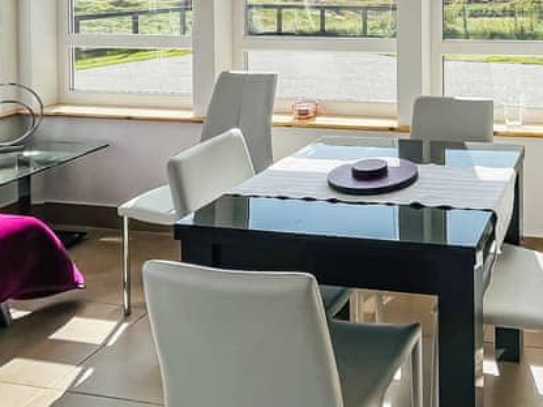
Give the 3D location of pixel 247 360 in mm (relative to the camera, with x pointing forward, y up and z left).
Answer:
(1997, -324, 49)

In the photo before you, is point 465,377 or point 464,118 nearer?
point 465,377

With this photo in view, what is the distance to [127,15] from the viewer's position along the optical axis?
18.1 ft

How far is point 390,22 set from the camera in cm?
503

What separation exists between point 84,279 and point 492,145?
212 centimetres

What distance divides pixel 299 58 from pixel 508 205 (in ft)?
7.92

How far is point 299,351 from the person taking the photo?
1.95 meters

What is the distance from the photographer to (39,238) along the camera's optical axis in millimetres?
4028

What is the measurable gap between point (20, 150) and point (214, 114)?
3.84 feet

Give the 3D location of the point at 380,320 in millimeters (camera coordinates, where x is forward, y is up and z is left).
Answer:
(3965, -482, -452)

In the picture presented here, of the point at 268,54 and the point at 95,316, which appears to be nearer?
the point at 95,316

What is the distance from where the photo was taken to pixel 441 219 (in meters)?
2.52

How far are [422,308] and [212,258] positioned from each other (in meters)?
1.86

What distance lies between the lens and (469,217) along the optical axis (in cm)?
256

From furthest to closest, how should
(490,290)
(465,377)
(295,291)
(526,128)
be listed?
(526,128), (490,290), (465,377), (295,291)

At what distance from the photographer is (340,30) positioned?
16.8 ft

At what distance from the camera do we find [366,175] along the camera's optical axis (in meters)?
2.99

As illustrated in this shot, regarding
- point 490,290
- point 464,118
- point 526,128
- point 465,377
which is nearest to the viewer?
point 465,377

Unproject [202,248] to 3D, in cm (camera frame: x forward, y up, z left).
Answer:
(249, -12, 18)

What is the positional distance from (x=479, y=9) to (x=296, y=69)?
1052 millimetres

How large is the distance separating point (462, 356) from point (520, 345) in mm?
1414

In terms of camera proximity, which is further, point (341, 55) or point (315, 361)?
point (341, 55)

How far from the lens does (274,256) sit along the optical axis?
96.3 inches
